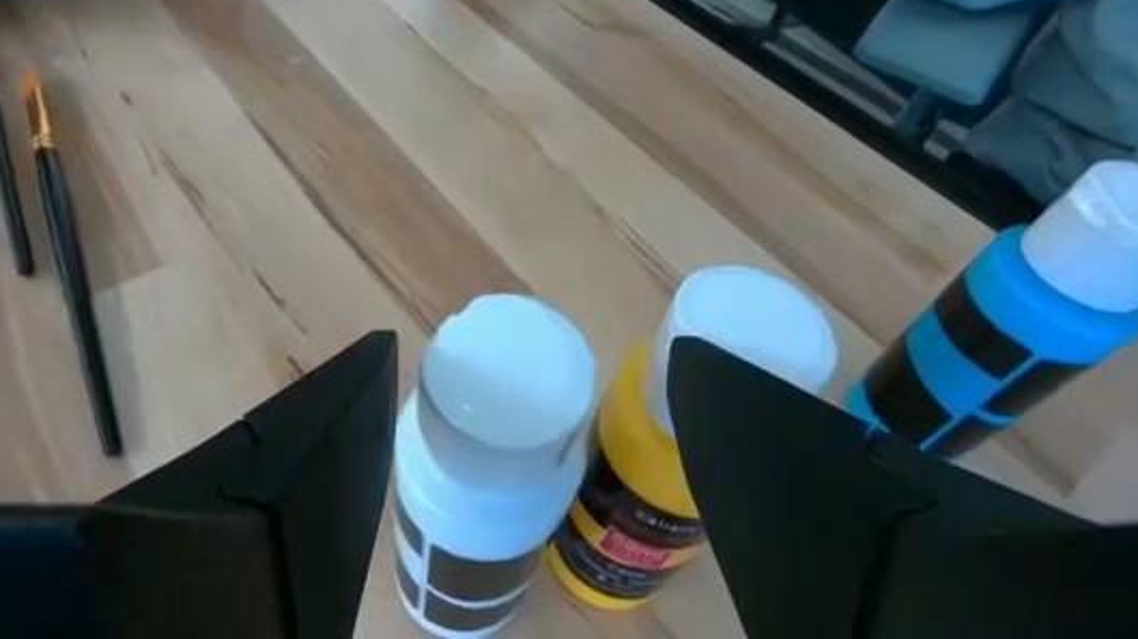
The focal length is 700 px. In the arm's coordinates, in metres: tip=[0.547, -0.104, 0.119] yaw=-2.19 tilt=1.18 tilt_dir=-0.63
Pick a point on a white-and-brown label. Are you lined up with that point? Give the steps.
White-and-brown label: at (472, 577)
Where the gripper would land if lowered straight down: (542, 379)
Error right in the picture: about -0.010 m
Error up in the picture: about -0.013 m
Picture right, in the arm's axes = (cos(yaw), sin(yaw)) = (cos(-2.19), sin(-2.19)) = (-0.580, -0.814)
Picture up, in the arm's axes = (-sin(yaw), cos(yaw)) = (0.814, -0.580)
Move = error right * picture right + error up * picture up = -0.010 * (-0.580, -0.814) + (-0.013) * (0.814, -0.580) = (-0.005, 0.016) m
Target = tip + move = (0.547, -0.104) + (-0.005, 0.016) = (0.542, -0.088) m
Distance to move = sqrt((-0.005)^2 + 0.016^2) = 0.017 m
Lined up (within 0.02 m)? 0.017 < 0.02, so yes
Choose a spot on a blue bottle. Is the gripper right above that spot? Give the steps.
Blue bottle: at (1001, 330)
Where the gripper would land if lowered straight down: (542, 379)
Error right in the picture: about 0.114 m
Error up in the picture: about 0.041 m
Picture right, in the arm's axes = (cos(yaw), sin(yaw)) = (cos(-2.19), sin(-2.19)) = (-0.580, -0.814)
Picture up, in the arm's axes = (-sin(yaw), cos(yaw)) = (0.814, -0.580)
Move = error right * picture right + error up * picture up = 0.114 * (-0.580, -0.814) + 0.041 * (0.814, -0.580) = (-0.033, -0.117) m
Target = tip + move = (0.547, -0.104) + (-0.033, -0.117) = (0.514, -0.221) m
Distance to move = sqrt((-0.033)^2 + (-0.117)^2) = 0.122 m
Lined up (within 0.02 m)? 0.122 >= 0.02, so no
